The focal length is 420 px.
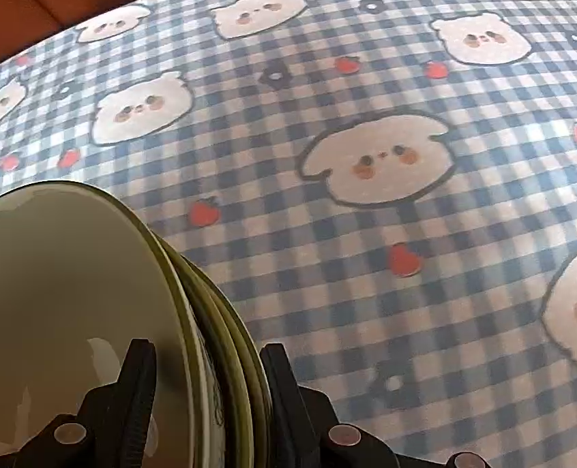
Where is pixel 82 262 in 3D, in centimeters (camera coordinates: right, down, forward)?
(-5.6, 0.8, 10.5)

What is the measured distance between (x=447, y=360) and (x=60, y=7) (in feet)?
1.836

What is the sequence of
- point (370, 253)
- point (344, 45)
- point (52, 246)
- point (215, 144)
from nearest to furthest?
point (52, 246)
point (370, 253)
point (215, 144)
point (344, 45)

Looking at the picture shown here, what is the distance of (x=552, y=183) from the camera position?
0.895ft

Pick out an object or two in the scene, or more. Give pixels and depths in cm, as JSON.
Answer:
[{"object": "table", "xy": [445, 224], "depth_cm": 26.9}]

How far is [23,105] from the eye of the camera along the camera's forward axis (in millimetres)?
397

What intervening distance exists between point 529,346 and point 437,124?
0.175 meters

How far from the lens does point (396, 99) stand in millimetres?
323

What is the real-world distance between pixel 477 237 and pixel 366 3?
0.271 m

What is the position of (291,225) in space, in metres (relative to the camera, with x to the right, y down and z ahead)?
(0.002, -0.005, 0.283)

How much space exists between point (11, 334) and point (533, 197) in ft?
1.046

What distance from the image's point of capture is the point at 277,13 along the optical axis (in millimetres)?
395

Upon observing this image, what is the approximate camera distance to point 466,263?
256mm

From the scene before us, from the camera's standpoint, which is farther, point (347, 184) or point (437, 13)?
point (437, 13)

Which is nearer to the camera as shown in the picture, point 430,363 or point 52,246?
point 52,246

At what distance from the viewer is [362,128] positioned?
31.3 cm

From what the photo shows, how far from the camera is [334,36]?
367mm

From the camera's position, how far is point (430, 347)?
0.236 meters
